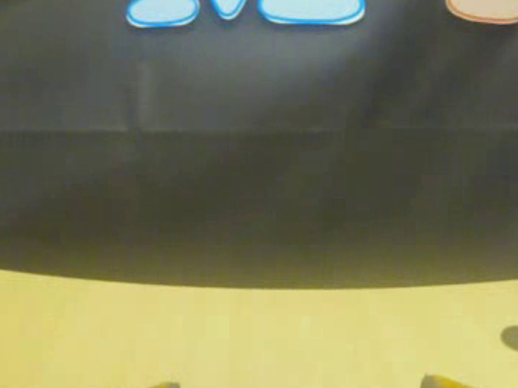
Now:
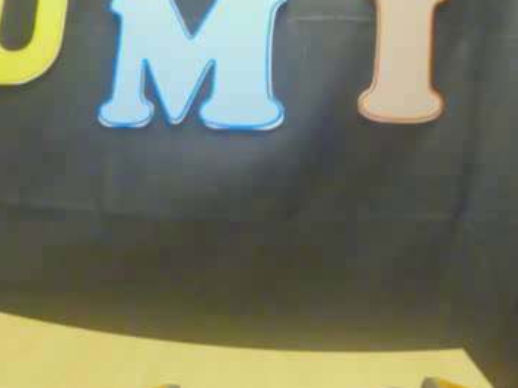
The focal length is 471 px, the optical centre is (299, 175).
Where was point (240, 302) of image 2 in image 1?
[312, 233]
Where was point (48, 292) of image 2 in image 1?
[76, 238]
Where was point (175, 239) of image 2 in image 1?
[236, 162]
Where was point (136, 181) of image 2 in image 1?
[183, 93]
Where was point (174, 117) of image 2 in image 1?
[226, 12]
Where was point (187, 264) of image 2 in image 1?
[250, 191]
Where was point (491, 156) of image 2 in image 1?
out of view
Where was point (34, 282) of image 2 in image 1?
[56, 227]
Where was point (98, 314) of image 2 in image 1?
[140, 259]
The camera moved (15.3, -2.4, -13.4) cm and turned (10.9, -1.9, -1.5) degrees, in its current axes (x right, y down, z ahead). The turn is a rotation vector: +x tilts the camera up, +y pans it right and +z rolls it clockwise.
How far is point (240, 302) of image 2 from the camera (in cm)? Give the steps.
Match in image 1: (312, 233)
Lens distortion: too large to triangulate
Depth ≈ 85.2 cm
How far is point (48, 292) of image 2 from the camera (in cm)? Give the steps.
Match in image 1: (76, 238)
Lens distortion: too large to triangulate
Depth ≈ 82.9 cm
